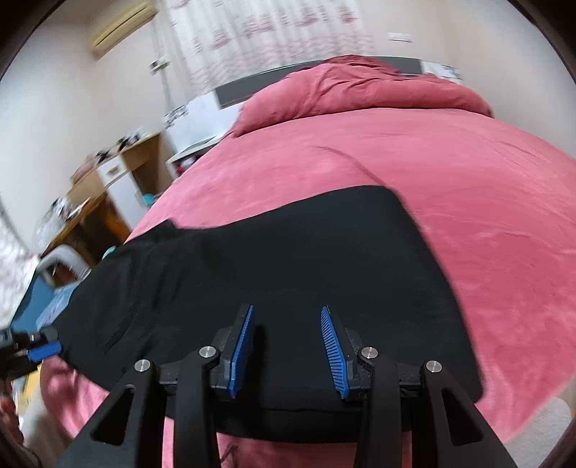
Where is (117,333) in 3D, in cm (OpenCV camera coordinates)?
(-19.1, 9.2, 18.5)

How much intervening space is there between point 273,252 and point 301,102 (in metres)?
1.082

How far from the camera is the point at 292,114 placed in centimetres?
98.5

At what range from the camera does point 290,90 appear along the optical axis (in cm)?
95.1

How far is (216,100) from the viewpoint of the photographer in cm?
150.1

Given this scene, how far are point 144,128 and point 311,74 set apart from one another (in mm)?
1747

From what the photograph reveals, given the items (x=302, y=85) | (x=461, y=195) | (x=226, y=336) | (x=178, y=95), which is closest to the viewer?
(x=226, y=336)

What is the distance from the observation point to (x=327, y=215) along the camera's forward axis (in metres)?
0.208

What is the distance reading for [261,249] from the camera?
7.94 inches

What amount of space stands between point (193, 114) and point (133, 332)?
2000mm

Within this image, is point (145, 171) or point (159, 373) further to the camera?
point (145, 171)

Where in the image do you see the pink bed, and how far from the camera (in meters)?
(432, 173), 0.298 meters

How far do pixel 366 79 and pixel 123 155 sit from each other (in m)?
1.846

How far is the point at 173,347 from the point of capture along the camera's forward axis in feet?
0.508

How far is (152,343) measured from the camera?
0.535 ft

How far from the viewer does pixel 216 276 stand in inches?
7.64

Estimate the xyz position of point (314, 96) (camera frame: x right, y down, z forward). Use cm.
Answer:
(14.6, -80.9, 94.2)

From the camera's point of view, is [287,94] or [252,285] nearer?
[252,285]
